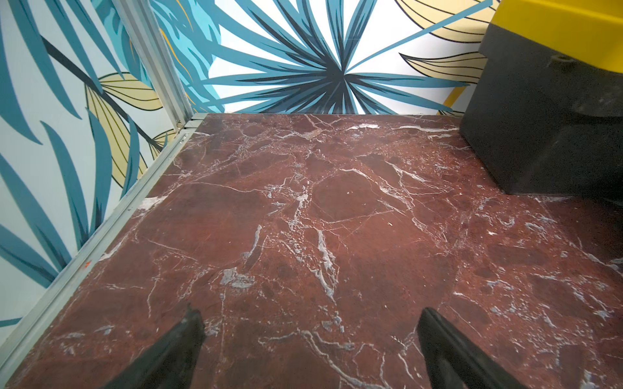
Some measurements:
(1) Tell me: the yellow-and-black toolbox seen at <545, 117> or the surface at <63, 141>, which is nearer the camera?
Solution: The yellow-and-black toolbox seen at <545, 117>.
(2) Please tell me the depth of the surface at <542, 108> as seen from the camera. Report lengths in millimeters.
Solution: 206mm.
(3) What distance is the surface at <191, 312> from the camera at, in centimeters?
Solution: 18.0cm.
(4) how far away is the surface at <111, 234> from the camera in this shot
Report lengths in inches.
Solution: 9.4in.
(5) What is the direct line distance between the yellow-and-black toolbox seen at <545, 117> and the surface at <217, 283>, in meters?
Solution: 0.334m.
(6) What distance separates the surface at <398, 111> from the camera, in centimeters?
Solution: 42.1cm.
